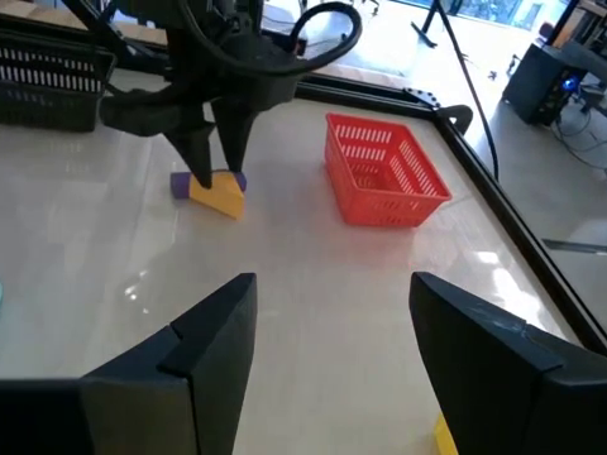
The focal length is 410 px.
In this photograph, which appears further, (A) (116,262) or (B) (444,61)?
(B) (444,61)

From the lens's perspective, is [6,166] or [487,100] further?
[487,100]

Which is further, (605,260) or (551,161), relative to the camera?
(551,161)

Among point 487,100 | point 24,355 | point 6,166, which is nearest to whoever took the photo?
point 24,355

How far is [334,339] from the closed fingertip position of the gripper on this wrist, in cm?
23.3

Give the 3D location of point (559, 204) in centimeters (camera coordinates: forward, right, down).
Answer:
(230.3, 144.7, -13.3)

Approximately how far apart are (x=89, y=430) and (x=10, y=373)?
28.3cm

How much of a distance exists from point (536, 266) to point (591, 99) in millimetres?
3431

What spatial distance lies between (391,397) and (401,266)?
144mm

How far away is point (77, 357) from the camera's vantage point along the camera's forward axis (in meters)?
0.27

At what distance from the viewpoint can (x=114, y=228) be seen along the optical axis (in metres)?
0.36

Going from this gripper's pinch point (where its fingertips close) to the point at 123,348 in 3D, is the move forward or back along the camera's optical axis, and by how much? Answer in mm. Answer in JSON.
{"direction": "forward", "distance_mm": 175}

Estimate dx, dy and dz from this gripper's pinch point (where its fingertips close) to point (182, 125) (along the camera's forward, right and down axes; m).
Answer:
(0.198, -0.101, -0.094)

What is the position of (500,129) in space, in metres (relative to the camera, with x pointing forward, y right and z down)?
(2.879, 1.387, -0.692)

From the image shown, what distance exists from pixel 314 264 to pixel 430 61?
3580 millimetres

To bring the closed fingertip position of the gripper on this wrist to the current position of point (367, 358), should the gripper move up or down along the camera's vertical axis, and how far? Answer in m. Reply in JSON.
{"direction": "down", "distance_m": 0.085}

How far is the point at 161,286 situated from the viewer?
0.33 m

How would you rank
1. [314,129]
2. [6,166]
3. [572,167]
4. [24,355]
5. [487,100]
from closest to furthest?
[24,355] < [6,166] < [314,129] < [572,167] < [487,100]

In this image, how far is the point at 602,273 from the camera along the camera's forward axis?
1.91 meters

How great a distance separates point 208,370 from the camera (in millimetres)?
67

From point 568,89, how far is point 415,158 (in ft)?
10.48

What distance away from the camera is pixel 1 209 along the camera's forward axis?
1.144ft

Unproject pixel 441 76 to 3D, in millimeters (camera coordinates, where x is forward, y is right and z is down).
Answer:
(3271, 1110, -1211)

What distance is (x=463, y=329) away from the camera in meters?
0.08

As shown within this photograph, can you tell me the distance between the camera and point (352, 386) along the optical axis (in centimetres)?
30.4

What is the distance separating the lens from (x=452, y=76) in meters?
3.33

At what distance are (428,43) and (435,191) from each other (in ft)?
12.68
